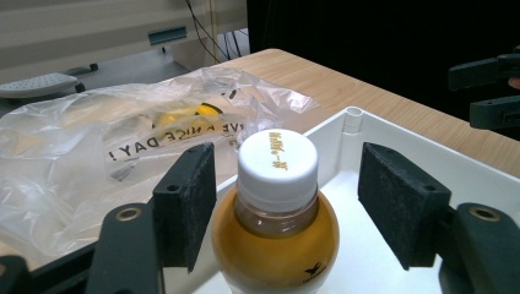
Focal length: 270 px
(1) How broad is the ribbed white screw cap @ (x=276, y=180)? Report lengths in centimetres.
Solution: Approx. 2.6 centimetres.
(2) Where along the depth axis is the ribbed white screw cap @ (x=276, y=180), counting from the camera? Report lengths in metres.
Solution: Approx. 0.089 metres.
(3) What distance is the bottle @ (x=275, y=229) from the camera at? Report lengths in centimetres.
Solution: Approx. 10.2 centimetres.
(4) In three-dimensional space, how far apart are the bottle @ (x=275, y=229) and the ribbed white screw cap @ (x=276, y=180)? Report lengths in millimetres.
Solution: Approx. 24 millimetres.
